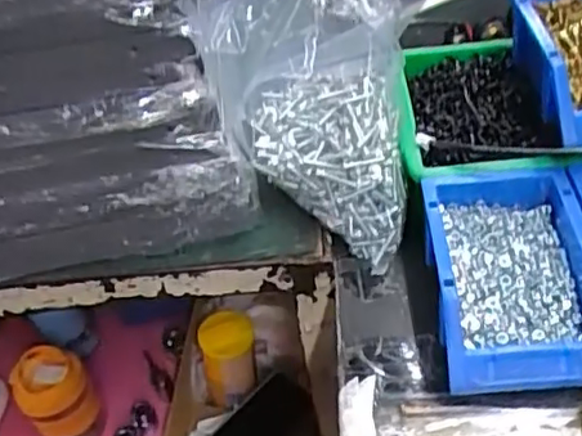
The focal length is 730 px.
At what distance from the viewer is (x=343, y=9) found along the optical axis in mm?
561

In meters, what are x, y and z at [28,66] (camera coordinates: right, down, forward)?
(-0.171, -0.099, 0.481)

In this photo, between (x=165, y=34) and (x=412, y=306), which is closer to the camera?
(x=165, y=34)

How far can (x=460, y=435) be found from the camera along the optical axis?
1.543ft

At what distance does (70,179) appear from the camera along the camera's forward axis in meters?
0.53

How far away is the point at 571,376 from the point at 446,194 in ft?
0.51

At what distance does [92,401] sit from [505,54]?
642mm

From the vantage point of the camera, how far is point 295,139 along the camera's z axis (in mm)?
594

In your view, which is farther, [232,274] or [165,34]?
[232,274]

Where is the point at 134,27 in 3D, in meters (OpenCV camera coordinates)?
(-0.099, -0.120, 0.462)

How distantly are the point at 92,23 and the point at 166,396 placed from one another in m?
0.62

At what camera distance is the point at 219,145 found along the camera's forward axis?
0.53m

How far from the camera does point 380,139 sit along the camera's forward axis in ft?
1.82

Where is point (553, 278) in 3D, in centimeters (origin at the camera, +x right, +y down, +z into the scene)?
(17.9, 4.2, 49.3)

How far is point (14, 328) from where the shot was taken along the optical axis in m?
1.03

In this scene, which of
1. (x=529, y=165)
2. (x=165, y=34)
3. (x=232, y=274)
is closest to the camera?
(x=165, y=34)

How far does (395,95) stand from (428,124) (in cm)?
3.8

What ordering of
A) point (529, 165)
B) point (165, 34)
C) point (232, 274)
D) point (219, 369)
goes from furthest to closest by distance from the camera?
point (219, 369) → point (232, 274) → point (529, 165) → point (165, 34)

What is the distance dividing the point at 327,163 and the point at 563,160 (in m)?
0.17

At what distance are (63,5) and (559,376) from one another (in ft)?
1.26

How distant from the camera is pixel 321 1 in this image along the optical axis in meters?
0.57

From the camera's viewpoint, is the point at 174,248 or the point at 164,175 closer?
the point at 164,175

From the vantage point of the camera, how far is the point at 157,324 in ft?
3.36
